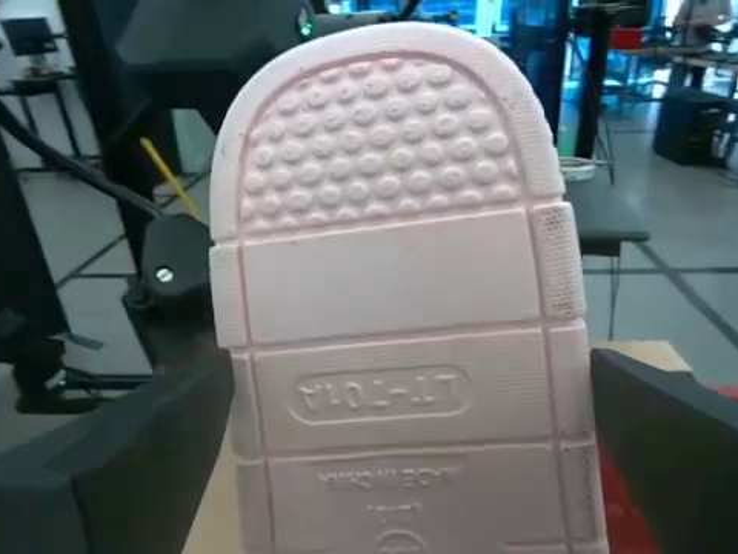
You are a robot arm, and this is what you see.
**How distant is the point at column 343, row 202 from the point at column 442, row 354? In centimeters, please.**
Just about 3.9 cm.

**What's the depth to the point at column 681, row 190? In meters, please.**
Close to 3.951 m.

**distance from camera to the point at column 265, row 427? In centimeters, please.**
The depth is 11.1 cm.

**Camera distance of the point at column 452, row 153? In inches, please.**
I'd say 4.2 in.

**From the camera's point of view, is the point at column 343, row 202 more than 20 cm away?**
No

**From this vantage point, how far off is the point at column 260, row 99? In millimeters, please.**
Around 112 mm.

